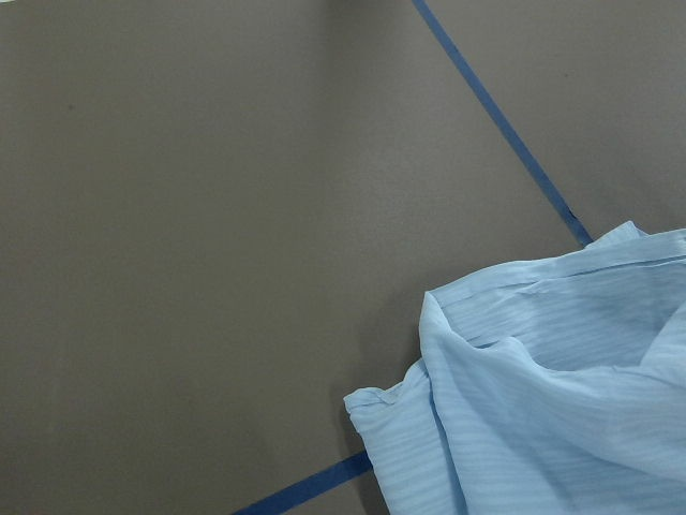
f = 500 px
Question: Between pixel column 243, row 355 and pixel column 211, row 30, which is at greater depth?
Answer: pixel column 211, row 30

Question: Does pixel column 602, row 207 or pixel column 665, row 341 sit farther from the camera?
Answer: pixel column 602, row 207

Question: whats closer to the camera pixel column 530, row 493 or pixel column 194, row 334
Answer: pixel column 530, row 493

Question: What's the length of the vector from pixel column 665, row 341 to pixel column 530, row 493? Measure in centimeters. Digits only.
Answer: 11.5

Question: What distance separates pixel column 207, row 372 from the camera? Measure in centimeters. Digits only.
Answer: 27.4

